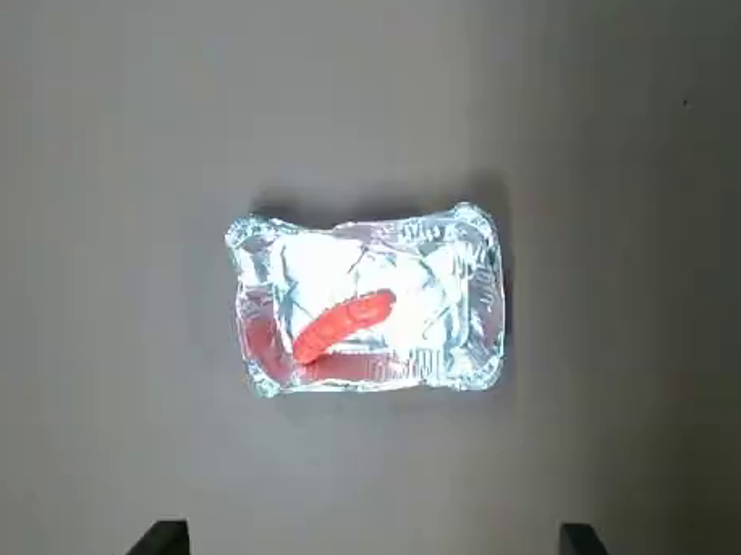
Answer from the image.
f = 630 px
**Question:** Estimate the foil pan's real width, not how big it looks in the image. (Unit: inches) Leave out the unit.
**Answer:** 5.7

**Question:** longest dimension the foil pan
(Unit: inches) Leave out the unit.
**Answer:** 9.1

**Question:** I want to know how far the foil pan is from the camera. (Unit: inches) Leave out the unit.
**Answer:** 22.0

